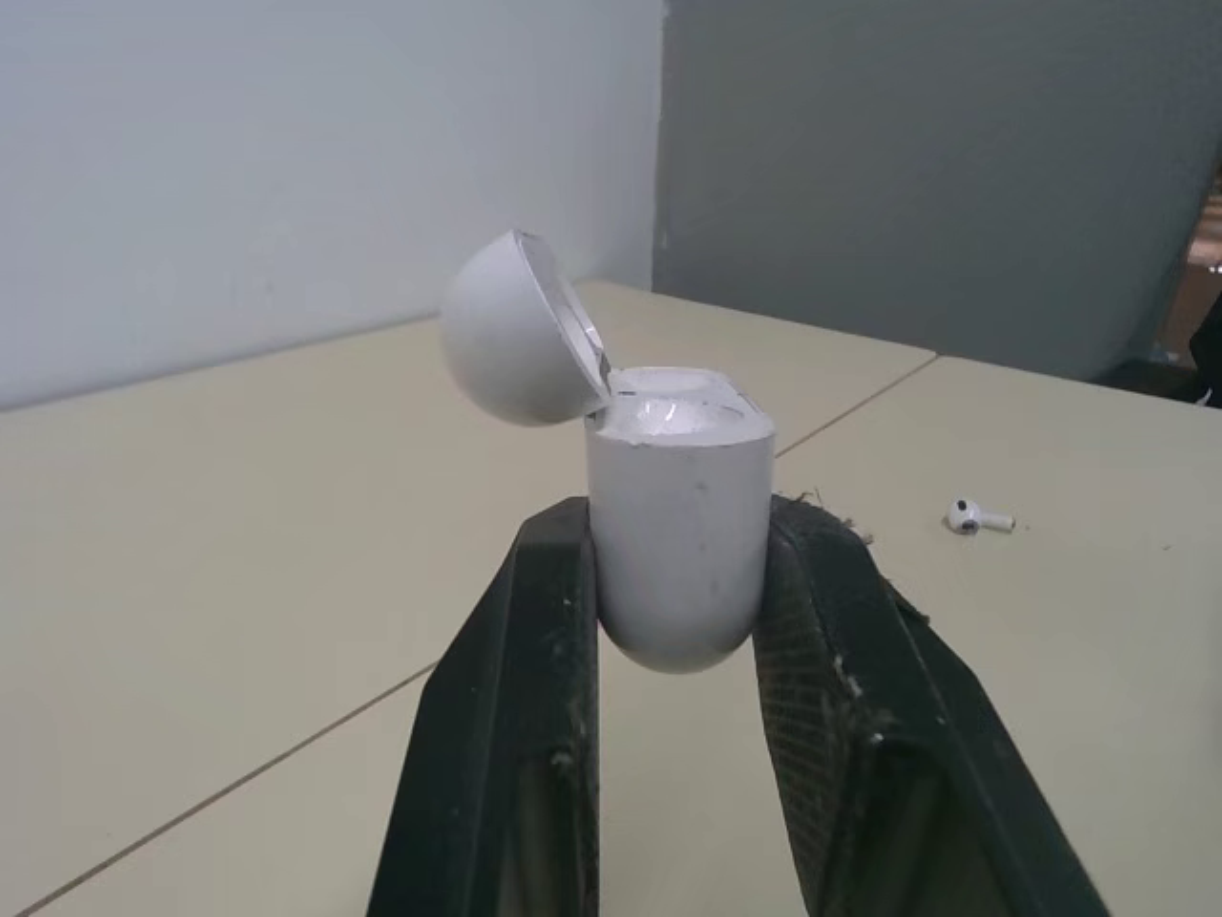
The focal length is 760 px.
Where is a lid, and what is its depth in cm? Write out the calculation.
Location: (520, 339)
Edges: (473, 258), (561, 421)
Size in pixels = √((561 - 473)² + (421 - 258)²) = 185 px
True size ≈ 1.9 cm
Depth = focal length × true size / size in pixels = 760 × 1.9 / 185 = 7.8 cm
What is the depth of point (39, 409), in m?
0.485
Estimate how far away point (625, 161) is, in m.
0.811
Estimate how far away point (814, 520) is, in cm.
8.1
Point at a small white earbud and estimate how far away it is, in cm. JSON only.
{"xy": [965, 516], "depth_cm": 34.4}
